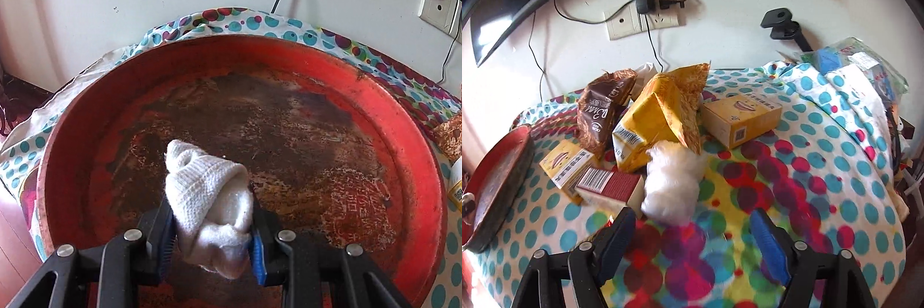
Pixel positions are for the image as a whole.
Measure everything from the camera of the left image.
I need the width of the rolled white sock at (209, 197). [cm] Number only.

3.4

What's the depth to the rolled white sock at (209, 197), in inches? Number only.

3.7

